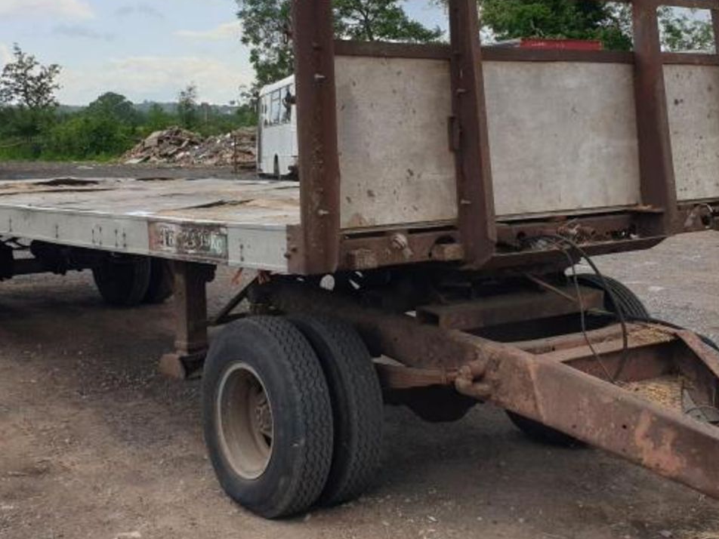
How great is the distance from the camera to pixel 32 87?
5157 cm

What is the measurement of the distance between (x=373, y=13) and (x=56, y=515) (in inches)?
126

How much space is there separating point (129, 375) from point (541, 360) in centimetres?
370

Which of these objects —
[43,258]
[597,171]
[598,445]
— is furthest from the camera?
[43,258]

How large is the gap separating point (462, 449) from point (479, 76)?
2.13 m

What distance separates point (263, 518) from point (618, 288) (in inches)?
82.9

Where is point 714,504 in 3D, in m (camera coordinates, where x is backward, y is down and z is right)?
(-4.56, 1.00, 1.52)

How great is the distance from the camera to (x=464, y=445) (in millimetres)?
5408

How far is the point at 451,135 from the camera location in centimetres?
404

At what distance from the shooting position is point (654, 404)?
372 centimetres

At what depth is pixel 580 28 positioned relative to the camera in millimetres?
5884

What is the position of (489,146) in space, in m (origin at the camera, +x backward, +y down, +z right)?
(-4.07, -0.48, 0.51)

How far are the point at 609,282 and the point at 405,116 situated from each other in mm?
1724

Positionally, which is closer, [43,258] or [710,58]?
[710,58]

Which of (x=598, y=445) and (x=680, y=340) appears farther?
(x=680, y=340)

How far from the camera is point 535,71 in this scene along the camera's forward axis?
14.1 ft

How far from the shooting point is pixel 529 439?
5.45m

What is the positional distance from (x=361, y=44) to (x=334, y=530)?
6.30 ft

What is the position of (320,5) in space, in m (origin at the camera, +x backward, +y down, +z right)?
(-3.71, -0.94, -0.14)

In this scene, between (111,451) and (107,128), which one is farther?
(107,128)

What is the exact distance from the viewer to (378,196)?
154 inches

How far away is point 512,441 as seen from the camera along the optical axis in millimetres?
5464

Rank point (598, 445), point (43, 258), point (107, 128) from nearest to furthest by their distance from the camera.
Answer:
point (598, 445) < point (43, 258) < point (107, 128)
